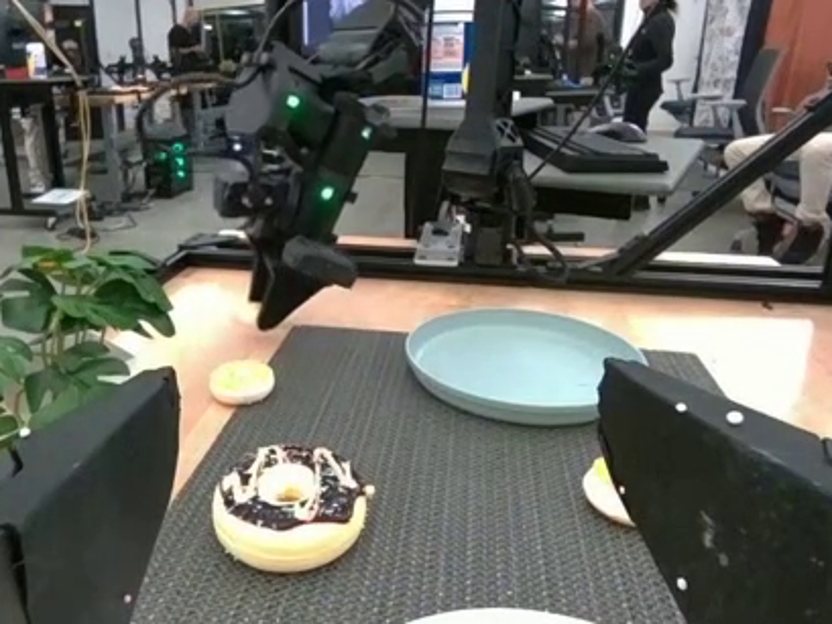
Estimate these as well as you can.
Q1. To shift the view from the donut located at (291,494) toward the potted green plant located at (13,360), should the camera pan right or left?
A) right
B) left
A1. B

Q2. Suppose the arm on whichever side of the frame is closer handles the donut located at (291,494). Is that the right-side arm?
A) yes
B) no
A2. B

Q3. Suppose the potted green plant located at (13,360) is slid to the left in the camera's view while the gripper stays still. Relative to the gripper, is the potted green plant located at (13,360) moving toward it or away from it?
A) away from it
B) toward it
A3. A

